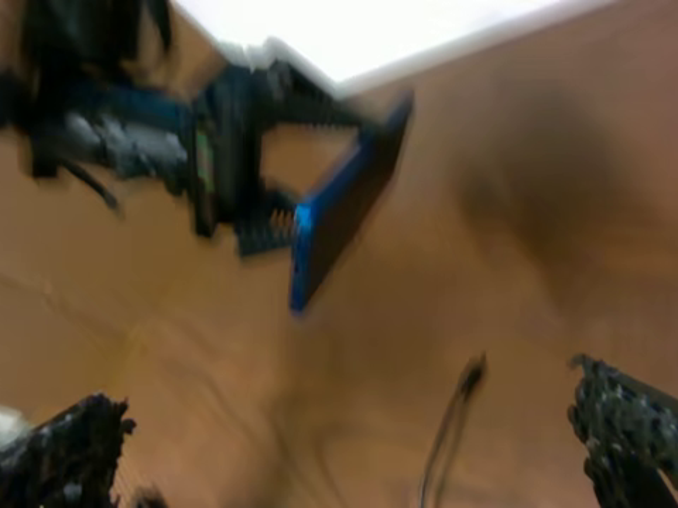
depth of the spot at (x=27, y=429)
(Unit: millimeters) 802mm
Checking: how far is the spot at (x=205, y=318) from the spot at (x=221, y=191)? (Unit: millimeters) 524mm
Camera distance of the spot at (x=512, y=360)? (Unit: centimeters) 35.0cm
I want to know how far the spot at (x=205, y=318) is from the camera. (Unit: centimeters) 73.6cm
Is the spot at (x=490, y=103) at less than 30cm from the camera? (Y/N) N
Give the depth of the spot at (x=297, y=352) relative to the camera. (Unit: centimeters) 53.1cm
